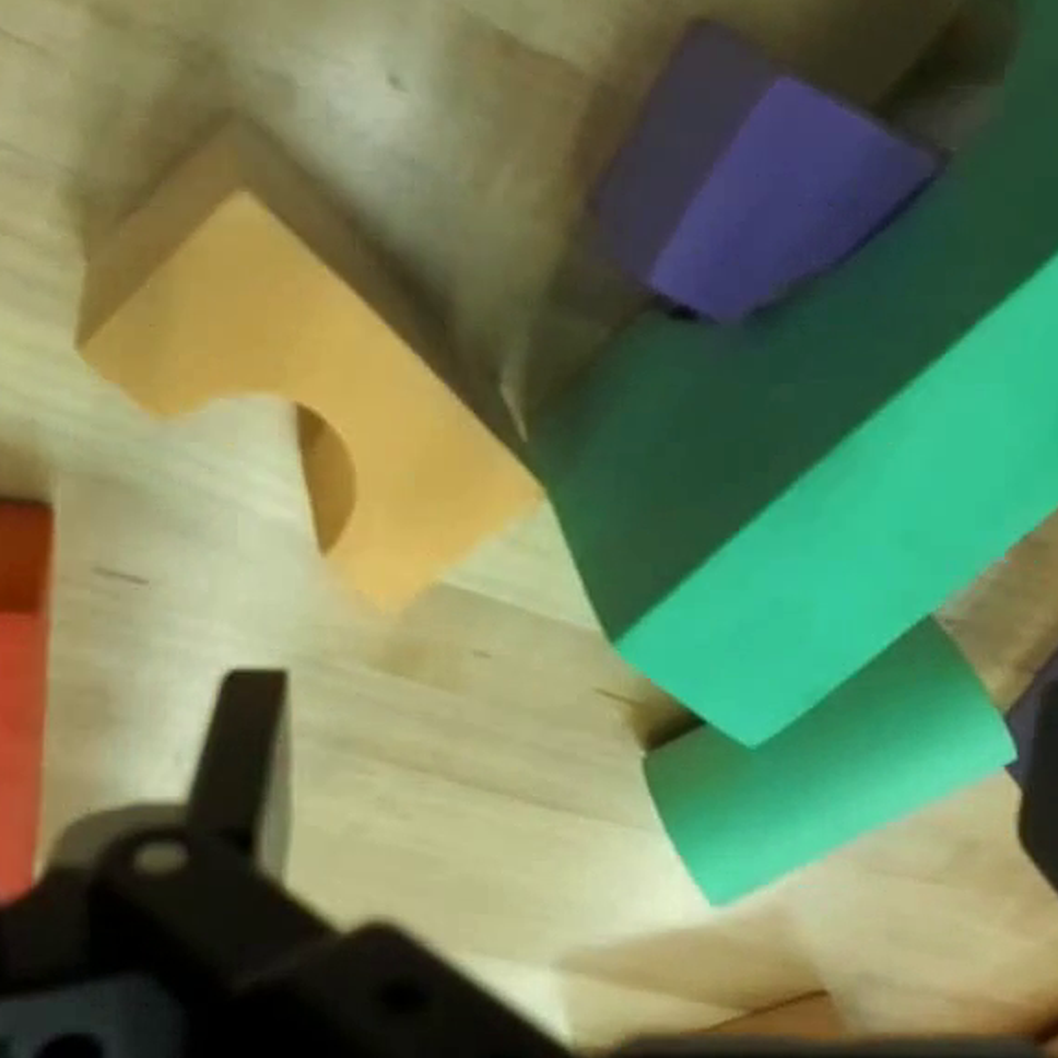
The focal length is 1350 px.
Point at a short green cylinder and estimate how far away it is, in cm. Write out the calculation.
Pixel: (828, 762)
Endpoints: (669, 837), (979, 682)
Size in pixels = √((979 − 669)² + (837 − 682)²) = 347 px
Real size ≈ 7.4 cm
Depth = focal length × real size ÷ size in pixels = 1350 × 7.4 ÷ 347 = 28.8 cm
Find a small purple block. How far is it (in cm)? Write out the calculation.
Pixel: (782, 187)
Endpoints: (686, 314), (817, 89)
Size in pixels = √((817 − 686)² + (314 − 89)²) = 260 px
Real size ≈ 3.8 cm
Depth = focal length × real size ÷ size in pixels = 1350 × 3.8 ÷ 260 = 19.7 cm
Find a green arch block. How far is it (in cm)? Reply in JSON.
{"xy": [987, 430], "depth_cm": 18.6}
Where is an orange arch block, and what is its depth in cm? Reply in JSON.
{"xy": [266, 317], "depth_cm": 20.7}
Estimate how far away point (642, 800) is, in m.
0.34
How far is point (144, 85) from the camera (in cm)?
22.1
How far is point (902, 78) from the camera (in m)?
0.24
